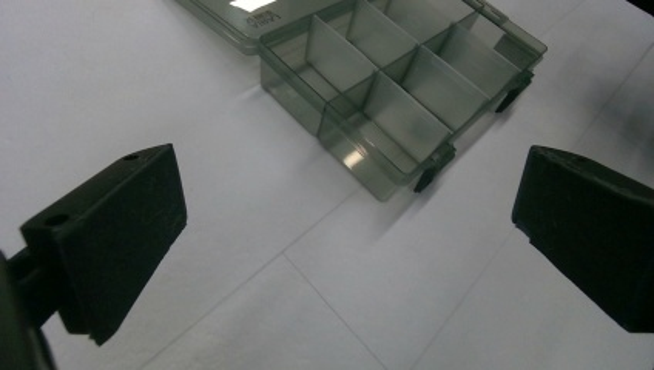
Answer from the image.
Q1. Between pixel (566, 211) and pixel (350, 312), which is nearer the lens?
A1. pixel (566, 211)

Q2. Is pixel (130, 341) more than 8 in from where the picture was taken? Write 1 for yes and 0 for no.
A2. 0

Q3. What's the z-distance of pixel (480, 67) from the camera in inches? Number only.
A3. 10.5

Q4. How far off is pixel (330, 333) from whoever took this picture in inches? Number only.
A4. 7.0

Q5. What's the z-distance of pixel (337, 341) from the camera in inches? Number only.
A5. 6.9

